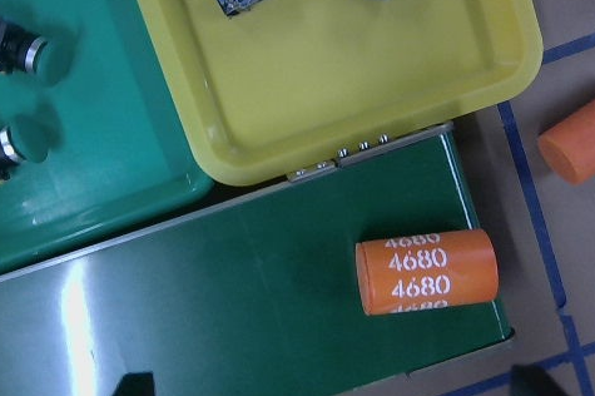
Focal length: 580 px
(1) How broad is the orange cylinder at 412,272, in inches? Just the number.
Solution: 1.8
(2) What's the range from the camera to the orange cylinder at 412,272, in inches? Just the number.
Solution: 14.1
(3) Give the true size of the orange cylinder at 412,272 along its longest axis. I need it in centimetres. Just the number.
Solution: 8.6
